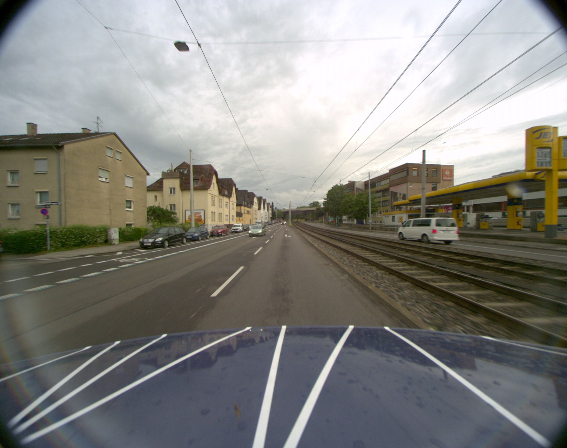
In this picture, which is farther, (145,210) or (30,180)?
(145,210)

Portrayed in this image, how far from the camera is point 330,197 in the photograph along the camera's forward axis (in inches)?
2759

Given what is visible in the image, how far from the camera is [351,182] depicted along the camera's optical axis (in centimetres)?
7515

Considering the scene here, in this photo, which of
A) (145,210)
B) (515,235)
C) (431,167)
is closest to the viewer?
(515,235)

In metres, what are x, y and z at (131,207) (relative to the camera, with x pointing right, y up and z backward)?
(-17.82, 2.15, -23.15)

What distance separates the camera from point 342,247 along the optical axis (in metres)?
14.0

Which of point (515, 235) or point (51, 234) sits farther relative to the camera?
point (515, 235)

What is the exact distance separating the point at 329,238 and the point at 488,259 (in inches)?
511

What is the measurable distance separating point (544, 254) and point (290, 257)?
14.0 metres

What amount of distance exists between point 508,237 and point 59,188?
37359 mm

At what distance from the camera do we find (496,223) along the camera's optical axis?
2925 cm

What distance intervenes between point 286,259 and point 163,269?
520 centimetres

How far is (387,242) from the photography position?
618 inches

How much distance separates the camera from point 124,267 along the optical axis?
27.8 feet

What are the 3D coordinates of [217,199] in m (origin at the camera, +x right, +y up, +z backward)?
(-14.26, 5.71, -42.14)

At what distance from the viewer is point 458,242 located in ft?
42.1

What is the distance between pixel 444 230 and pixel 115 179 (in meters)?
29.9

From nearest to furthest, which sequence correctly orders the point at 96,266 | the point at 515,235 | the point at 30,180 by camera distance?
the point at 96,266, the point at 30,180, the point at 515,235

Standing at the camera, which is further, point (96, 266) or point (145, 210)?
point (145, 210)

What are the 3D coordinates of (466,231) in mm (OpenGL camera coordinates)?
(11813, -367, -12919)

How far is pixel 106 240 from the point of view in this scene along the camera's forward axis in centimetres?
1624

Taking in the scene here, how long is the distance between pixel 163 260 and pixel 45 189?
625 inches

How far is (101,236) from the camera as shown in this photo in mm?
15754
